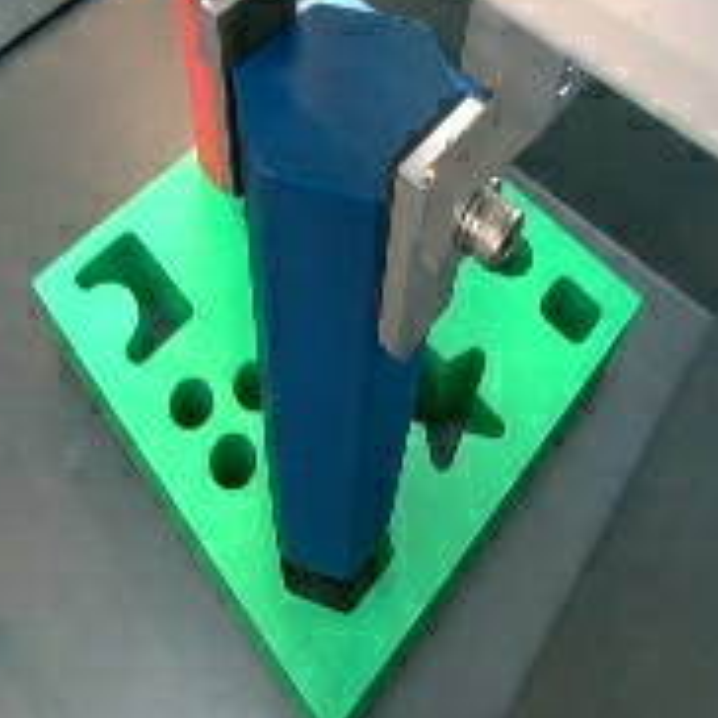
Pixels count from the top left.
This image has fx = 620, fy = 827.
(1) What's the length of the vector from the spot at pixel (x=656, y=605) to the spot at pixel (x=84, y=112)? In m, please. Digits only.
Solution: 0.429
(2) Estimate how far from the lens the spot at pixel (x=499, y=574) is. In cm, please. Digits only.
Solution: 31.8
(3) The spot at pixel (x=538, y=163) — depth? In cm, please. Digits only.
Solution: 42.9
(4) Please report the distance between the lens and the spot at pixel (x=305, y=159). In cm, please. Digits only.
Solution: 11.9
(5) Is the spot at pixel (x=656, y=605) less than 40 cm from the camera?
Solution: Yes
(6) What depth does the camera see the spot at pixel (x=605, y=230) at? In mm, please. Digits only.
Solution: 417
